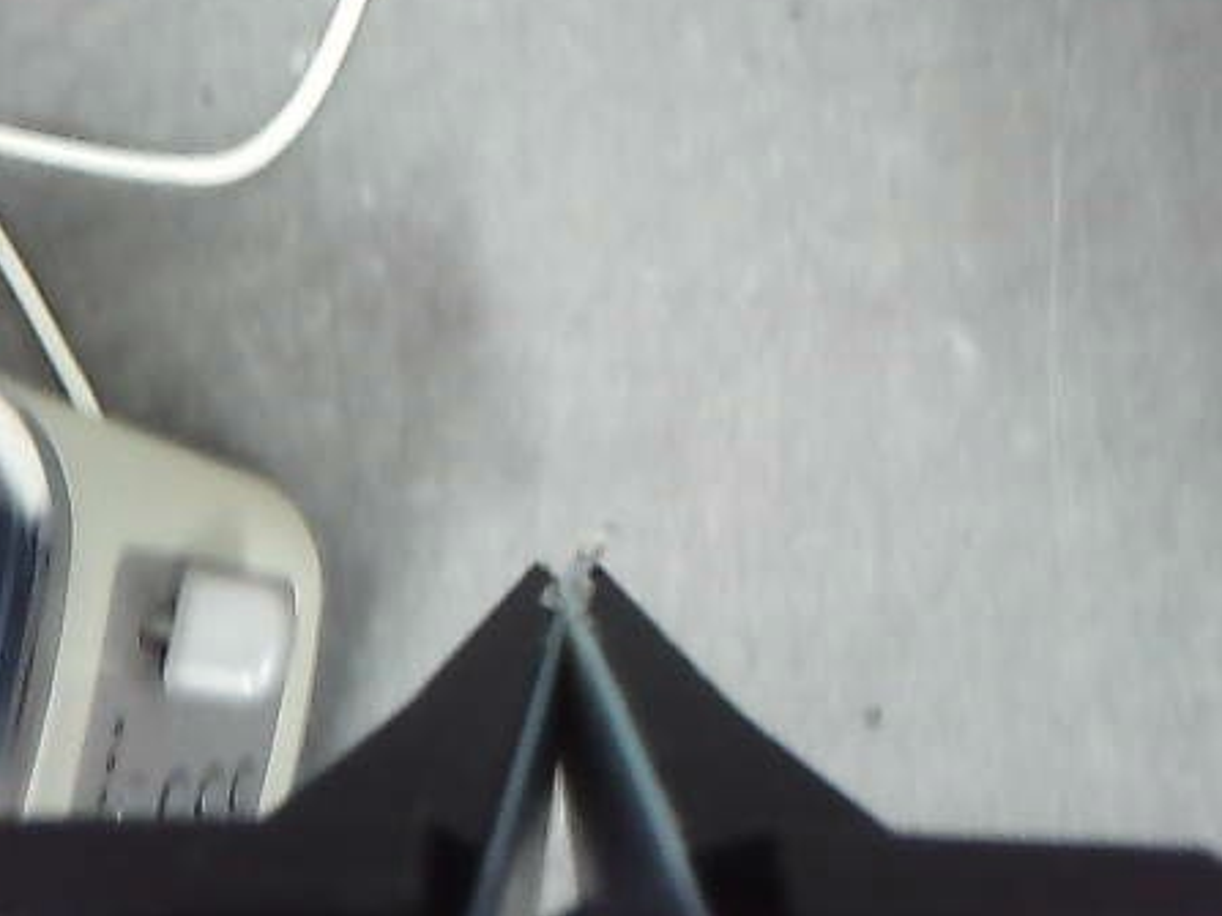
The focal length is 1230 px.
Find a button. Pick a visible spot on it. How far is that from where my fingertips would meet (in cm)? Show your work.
Where the fingertips would meet: at (586, 586), depth: about 13.4 cm
Button: at (228, 646), depth: about 29.2 cm
Forward = object depth - fingertip depth = 29.2 - 13.4 = 15.8 cm
Right of the fingertips: about -8.5 cm
Down from the fingertips: about 4.5 cm
Total distance = sqrt(forward^2 + right^2 + down^2) = sqrt(15.8^2 + (-8.5)^2 + 4.5^2) = 18.5 cm
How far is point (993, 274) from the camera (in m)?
0.421
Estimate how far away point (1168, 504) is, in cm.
39.4
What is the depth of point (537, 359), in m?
0.438
